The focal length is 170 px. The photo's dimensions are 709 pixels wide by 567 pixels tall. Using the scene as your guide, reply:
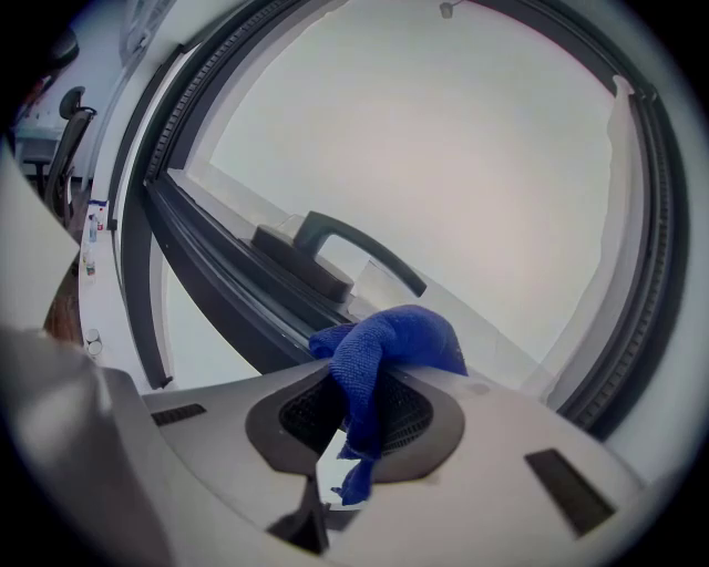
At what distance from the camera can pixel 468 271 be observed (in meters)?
0.150

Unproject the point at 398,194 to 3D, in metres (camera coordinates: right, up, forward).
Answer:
(0.041, 0.085, 0.155)

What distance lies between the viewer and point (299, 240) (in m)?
0.150

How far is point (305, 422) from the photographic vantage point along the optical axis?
0.212 ft

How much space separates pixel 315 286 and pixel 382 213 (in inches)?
3.84

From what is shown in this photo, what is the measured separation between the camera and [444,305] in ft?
0.523

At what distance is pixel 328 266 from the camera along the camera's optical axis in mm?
155

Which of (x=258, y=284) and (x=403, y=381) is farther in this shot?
(x=258, y=284)

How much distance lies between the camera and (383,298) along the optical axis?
0.173 metres

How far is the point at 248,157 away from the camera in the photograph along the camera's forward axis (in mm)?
190

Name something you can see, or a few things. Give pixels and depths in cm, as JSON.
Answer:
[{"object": "handle", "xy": [373, 247], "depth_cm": 13.8}]

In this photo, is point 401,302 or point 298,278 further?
point 401,302

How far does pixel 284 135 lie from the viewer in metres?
0.172

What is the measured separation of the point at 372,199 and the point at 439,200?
0.066 meters

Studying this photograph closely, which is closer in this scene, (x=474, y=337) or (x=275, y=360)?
(x=275, y=360)

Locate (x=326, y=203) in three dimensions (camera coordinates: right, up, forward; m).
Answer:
(-0.034, 0.083, 0.173)

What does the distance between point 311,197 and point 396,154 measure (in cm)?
10.3

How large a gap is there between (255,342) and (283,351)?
0.121 ft
